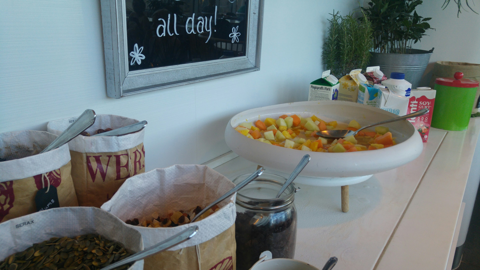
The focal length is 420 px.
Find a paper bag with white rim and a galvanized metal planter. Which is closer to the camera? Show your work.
Paper bag with white rim: at (102, 157), depth ≈ 69.5 cm
Galvanized metal planter: at (403, 64), depth ≈ 148.3 cm
Comparison: 69.5 < 148.3
Closer: paper bag with white rim
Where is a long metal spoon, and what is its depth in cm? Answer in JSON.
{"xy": [352, 132], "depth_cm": 105.2}
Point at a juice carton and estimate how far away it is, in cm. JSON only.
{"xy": [420, 104], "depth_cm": 130.2}
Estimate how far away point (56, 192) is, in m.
0.644
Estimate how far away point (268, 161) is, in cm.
85.2
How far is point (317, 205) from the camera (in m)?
0.946
